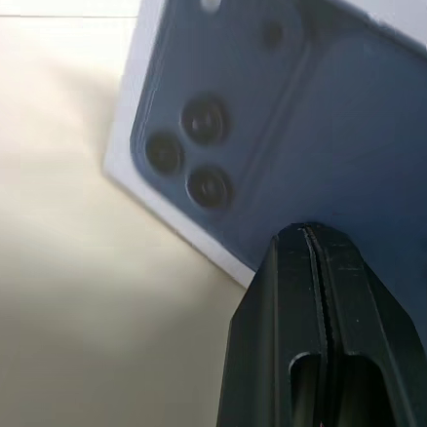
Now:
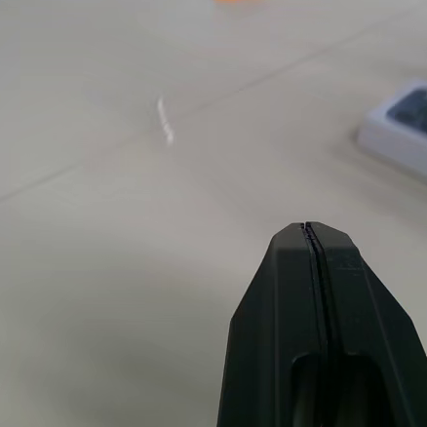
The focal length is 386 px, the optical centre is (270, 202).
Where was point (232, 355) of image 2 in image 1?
on the gripper
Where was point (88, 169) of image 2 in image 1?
out of view
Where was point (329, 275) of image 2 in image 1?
on the gripper
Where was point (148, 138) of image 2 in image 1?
out of view
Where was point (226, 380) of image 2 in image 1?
on the gripper
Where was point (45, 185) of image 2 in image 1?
out of view
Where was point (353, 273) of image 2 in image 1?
on the gripper
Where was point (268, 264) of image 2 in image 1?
on the gripper
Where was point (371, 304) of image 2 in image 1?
on the gripper
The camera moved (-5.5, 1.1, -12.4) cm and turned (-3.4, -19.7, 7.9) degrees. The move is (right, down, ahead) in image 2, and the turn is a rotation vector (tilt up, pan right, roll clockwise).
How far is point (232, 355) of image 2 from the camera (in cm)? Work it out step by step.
In image 1: it moves with the camera, so can't triangulate
Estimated depth ≈ 6.2 cm
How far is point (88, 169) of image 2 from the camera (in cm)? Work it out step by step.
In image 1: out of view, so can't triangulate
Estimated depth ≈ 24.9 cm
